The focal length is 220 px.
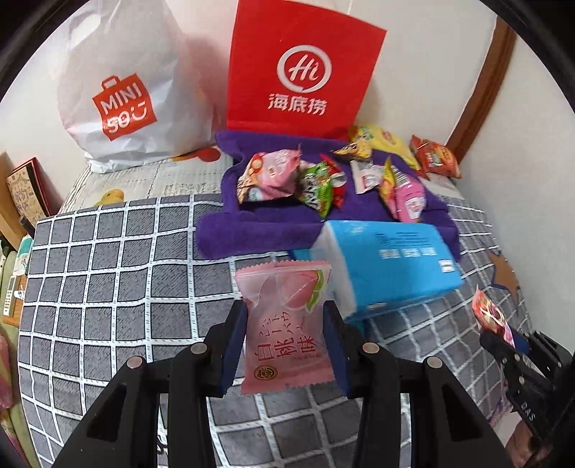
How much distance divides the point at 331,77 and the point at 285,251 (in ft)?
0.939

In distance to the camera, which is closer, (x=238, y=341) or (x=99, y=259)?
(x=238, y=341)

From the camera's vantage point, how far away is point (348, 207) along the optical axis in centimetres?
29.1

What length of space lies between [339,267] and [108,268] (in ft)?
0.760

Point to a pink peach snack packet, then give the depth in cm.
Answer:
(283, 324), 10.4 cm

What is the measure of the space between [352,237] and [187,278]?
0.156 meters

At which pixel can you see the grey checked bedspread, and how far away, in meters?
(107, 273), 0.178 meters

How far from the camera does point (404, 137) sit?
49.9cm

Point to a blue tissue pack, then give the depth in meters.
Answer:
[388, 263], 0.176 meters

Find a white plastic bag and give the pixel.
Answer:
(122,93)

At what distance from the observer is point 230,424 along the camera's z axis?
0.128 metres

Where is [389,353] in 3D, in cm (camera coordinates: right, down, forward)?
(3.9, 3.8, 6.9)

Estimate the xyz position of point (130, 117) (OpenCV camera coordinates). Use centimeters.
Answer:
(-21.6, -18.7, 21.3)

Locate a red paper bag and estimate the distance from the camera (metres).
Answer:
[302,79], 0.267 metres

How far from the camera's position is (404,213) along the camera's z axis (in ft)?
0.838

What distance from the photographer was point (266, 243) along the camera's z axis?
0.211m

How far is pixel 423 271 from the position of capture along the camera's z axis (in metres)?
0.179

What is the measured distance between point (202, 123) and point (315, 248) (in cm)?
26.9

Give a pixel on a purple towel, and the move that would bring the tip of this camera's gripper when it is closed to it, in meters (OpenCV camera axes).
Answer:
[259,230], offset (-0.022, -0.052, 0.070)

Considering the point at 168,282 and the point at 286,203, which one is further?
the point at 286,203

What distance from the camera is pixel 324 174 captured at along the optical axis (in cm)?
23.8

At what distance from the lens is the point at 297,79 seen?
10.49 inches

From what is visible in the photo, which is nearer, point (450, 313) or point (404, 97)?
point (450, 313)
